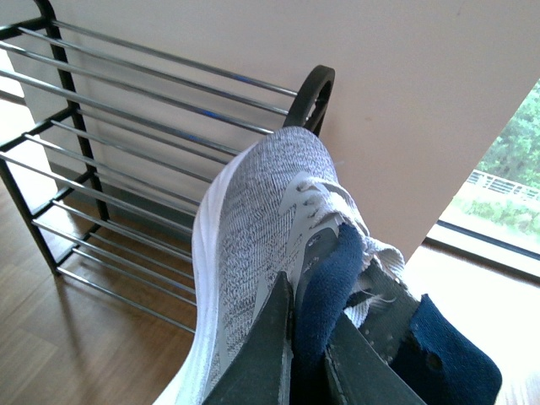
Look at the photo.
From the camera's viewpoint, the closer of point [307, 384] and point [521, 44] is point [307, 384].
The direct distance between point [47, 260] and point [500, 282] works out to one hundred thirty-five centimetres.
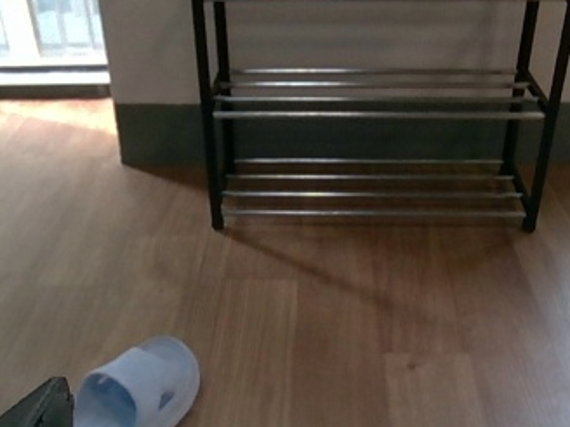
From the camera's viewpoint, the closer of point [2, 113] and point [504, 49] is point [504, 49].
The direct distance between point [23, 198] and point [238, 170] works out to thirty-eight centimetres.
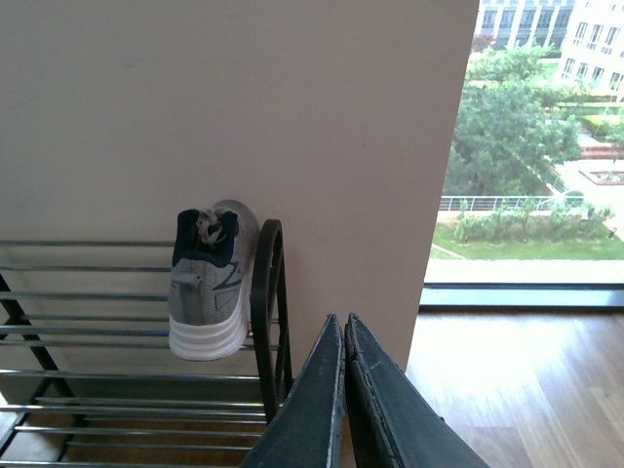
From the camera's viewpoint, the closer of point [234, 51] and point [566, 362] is point [234, 51].
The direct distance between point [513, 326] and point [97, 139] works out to one hundred fourteen centimetres.
